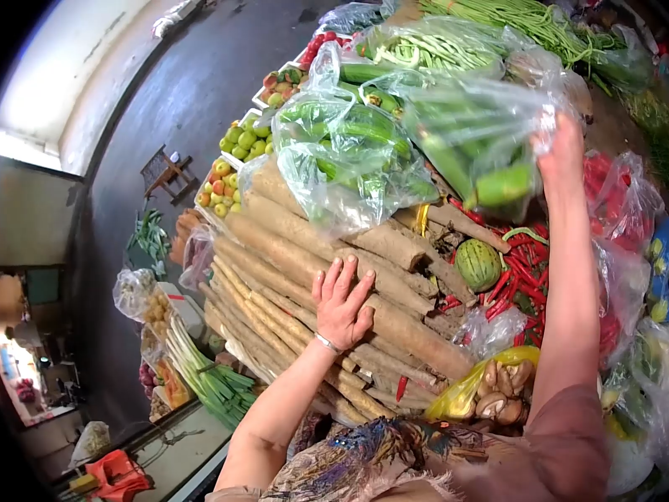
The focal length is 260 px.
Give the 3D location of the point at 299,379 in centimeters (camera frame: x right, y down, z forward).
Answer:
(-5.8, 19.6, 36.0)

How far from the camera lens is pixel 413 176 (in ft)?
1.417

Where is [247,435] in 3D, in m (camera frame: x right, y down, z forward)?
(-0.126, 0.247, 0.269)

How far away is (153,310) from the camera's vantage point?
1342 millimetres

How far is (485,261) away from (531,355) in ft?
0.654

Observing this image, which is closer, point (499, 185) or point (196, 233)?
point (499, 185)

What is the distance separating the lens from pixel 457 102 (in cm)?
35.7

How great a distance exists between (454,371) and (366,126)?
0.444 meters

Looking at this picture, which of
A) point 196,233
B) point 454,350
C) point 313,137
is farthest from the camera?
point 196,233

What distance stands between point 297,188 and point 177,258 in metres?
1.130

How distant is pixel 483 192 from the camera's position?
12.69 inches

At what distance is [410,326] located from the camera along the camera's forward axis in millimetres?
377

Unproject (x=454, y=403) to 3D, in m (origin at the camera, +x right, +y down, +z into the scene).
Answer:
(0.201, 0.268, 0.356)

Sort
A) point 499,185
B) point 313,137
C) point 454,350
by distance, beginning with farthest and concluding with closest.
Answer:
point 313,137
point 454,350
point 499,185

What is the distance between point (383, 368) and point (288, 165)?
37.6 centimetres

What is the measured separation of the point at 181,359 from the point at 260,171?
45.27 inches

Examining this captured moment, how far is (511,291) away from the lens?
15.43 inches

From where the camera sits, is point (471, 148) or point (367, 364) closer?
point (471, 148)

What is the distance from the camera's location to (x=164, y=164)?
132.0 cm

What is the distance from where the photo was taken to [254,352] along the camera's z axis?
1.760ft

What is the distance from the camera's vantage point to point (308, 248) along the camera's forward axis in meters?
0.436

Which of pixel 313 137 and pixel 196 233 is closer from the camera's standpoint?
pixel 313 137

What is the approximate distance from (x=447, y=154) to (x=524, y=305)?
0.315m
